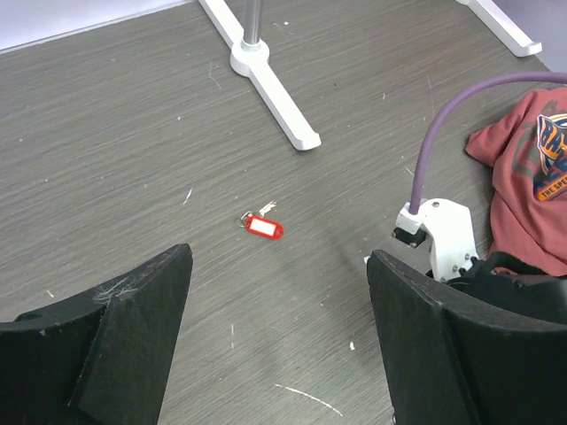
foreground pick, point (99,91) vs point (263,378): point (263,378)
camera range to point (242,305): 40 cm
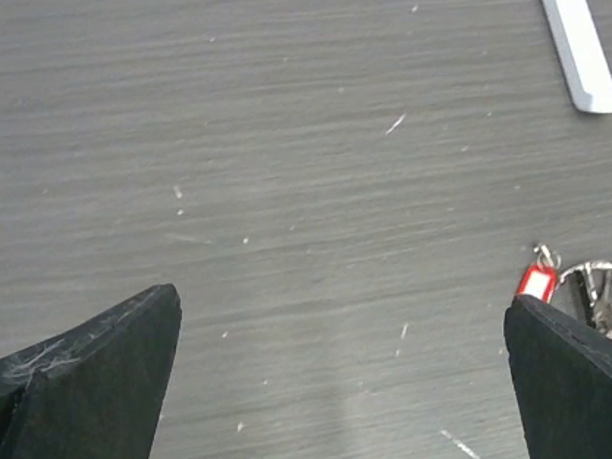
camera range to point (275,340): 42 cm
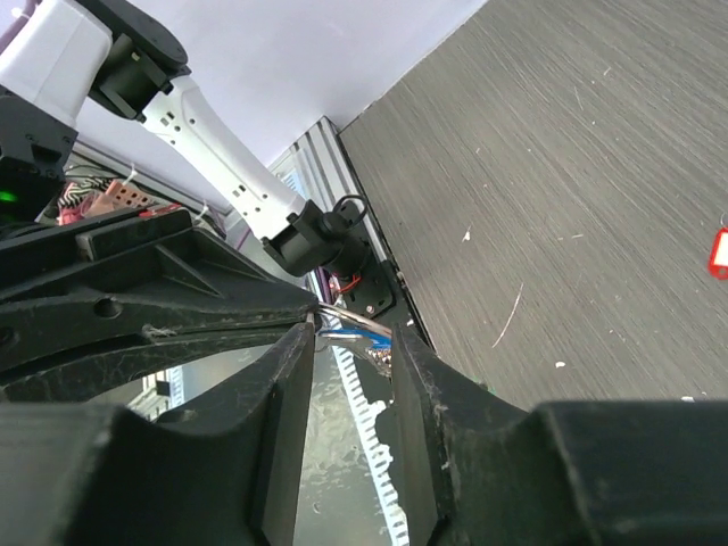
camera range to point (172,82): 44 cm
